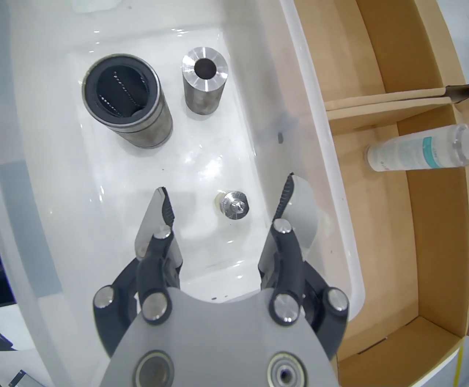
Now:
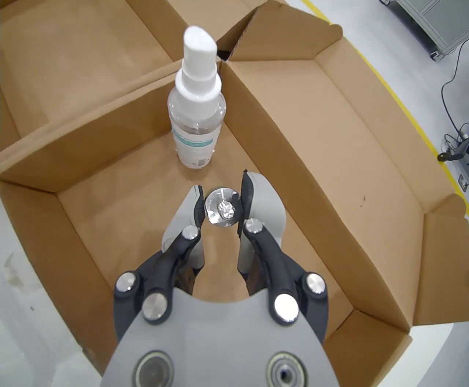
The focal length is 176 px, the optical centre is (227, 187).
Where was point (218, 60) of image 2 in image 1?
[448, 100]
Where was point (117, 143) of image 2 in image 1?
[343, 128]
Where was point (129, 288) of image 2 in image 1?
on the gripper
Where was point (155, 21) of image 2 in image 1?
[387, 26]
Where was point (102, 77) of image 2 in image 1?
[324, 53]
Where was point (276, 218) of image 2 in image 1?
moved
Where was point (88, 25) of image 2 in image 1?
out of view
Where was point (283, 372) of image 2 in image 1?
on the gripper
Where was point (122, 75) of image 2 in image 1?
[339, 60]
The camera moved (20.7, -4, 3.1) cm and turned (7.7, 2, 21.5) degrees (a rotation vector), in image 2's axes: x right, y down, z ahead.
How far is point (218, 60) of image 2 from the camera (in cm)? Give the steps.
In image 1: (448, 100)
Lens distortion: too large to triangulate
Depth by eye: about 16.0 cm
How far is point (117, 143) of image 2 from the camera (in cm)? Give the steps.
In image 1: (343, 128)
Lens distortion: too large to triangulate
Depth by eye: about 17.5 cm
